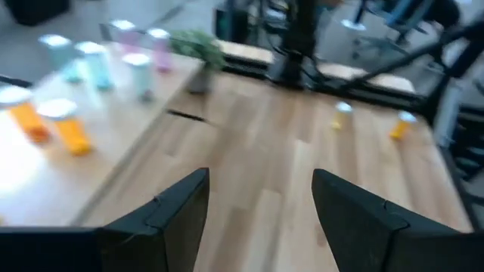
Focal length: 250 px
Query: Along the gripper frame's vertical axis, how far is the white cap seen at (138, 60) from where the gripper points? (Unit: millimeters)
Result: Up by 43 millimeters.
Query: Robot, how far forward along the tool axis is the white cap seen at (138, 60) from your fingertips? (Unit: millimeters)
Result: About 235 millimeters.
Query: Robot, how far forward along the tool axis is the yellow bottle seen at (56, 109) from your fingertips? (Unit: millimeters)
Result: About 136 millimeters.
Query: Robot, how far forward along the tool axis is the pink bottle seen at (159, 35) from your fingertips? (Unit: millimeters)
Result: About 309 millimeters.
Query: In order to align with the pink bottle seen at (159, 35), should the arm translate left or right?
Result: Left.
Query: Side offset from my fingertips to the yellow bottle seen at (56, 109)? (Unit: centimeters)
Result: Left by 19.5 centimeters.
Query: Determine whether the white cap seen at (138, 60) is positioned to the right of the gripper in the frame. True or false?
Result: False.
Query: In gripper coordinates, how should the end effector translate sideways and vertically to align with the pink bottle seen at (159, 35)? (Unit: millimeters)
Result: Left by 141 millimeters and up by 76 millimeters.
